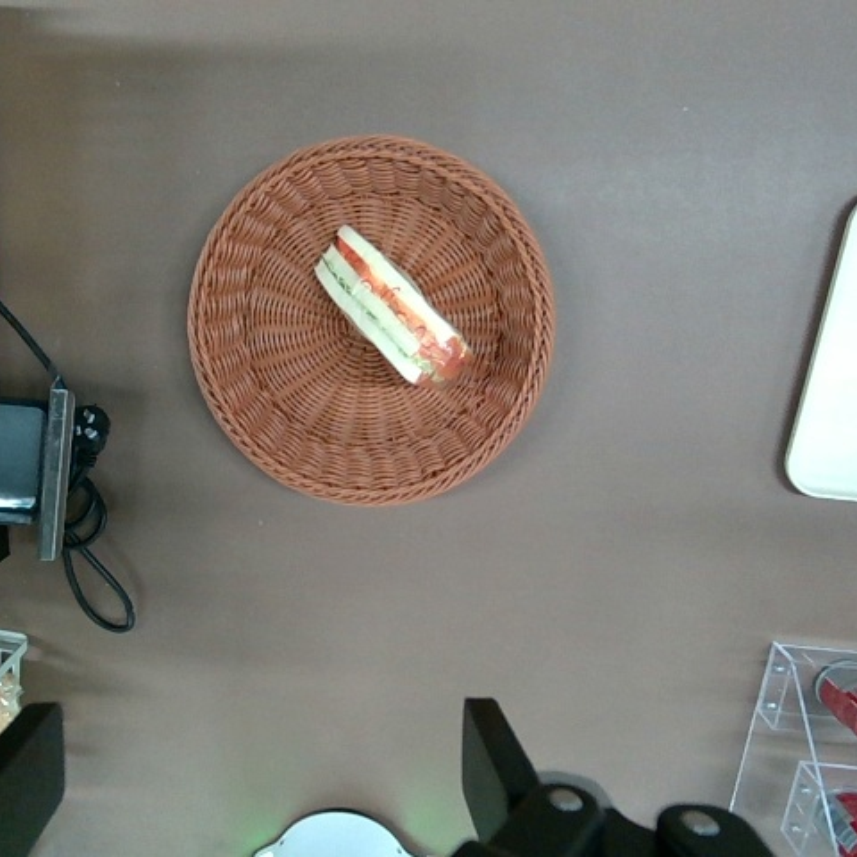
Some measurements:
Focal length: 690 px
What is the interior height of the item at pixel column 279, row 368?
44 mm.
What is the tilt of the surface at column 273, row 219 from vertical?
41 deg.
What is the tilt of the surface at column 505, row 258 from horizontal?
59 deg.
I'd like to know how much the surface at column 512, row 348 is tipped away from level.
56 deg.
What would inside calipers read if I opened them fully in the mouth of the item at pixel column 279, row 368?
274 mm.
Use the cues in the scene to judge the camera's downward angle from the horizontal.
77 deg.
